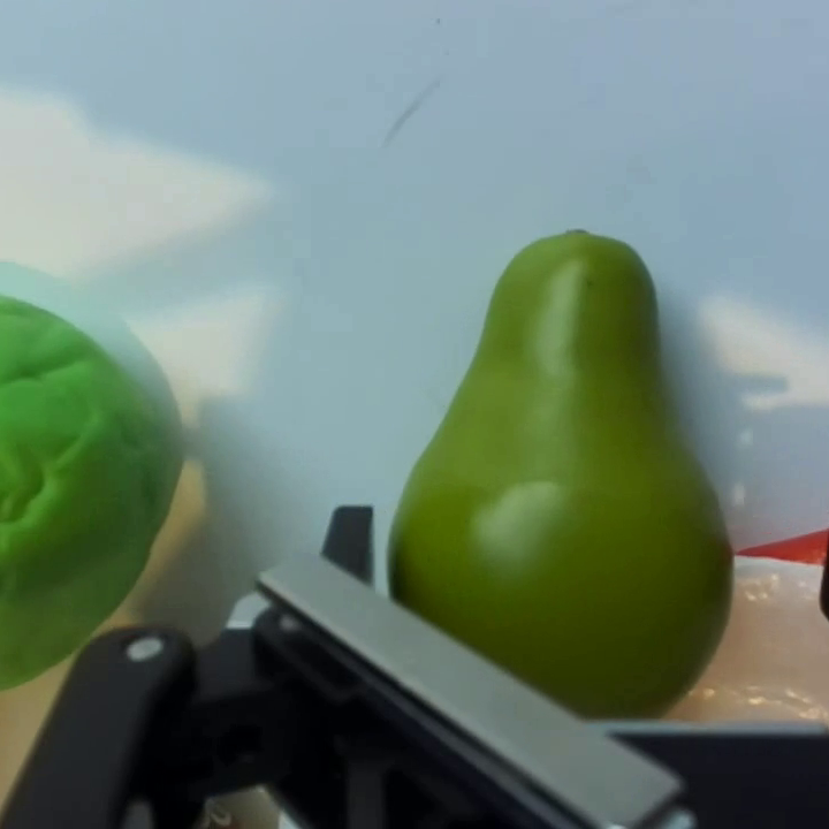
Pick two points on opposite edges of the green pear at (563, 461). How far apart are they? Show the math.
Physical size: about 5.5 cm
Edges: (448, 409), (728, 536)
Apparent size = sqrt((728 - 448)^2 + (536 - 409)^2) = 307 px
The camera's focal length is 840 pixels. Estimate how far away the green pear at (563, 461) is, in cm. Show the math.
Depth = focal length * physical size / apparent size = 840 * 5.5 / 307 = 15.0 cm
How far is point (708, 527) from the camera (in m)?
0.146
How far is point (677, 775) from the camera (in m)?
0.077
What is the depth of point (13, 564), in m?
0.139
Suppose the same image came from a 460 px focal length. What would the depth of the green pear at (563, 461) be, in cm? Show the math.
Depth = focal length * physical size / apparent size = 460 * 5.5 / 307 = 8.2 cm
